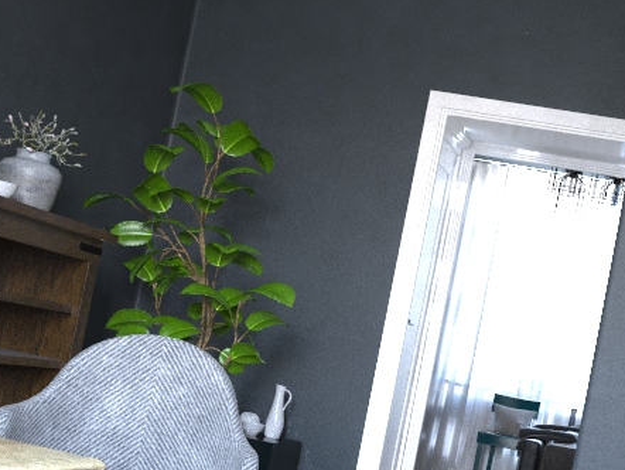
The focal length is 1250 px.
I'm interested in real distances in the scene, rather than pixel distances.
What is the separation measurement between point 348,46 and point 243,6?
0.62 metres

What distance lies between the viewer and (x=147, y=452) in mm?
3336

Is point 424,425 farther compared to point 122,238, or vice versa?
point 424,425

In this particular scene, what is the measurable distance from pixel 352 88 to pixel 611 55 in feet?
4.41

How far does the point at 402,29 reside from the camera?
21.7 feet

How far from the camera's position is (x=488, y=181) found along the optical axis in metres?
11.0

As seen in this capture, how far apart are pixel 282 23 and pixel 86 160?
1.39 metres

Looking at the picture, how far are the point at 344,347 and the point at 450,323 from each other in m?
4.59

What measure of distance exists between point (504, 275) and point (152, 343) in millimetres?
7674

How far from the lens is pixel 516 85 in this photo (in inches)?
252

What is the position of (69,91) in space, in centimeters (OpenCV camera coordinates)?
(-107, -63, 581)

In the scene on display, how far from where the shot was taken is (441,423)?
35.3ft

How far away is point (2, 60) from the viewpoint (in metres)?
5.26

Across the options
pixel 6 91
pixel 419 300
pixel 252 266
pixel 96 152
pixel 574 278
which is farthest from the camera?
pixel 574 278

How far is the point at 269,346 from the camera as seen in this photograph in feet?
21.5

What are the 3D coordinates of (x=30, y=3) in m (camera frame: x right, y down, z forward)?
(-1.14, -0.94, 5.39)

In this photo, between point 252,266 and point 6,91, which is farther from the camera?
point 252,266

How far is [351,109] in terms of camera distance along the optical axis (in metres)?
6.61

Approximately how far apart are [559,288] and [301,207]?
461 cm

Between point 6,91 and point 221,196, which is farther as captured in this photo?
point 221,196

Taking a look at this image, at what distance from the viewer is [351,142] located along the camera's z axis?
6.59 m

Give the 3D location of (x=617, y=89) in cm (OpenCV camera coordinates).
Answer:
(153, -73, 625)

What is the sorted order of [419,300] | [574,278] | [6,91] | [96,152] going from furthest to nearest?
[574,278], [419,300], [96,152], [6,91]
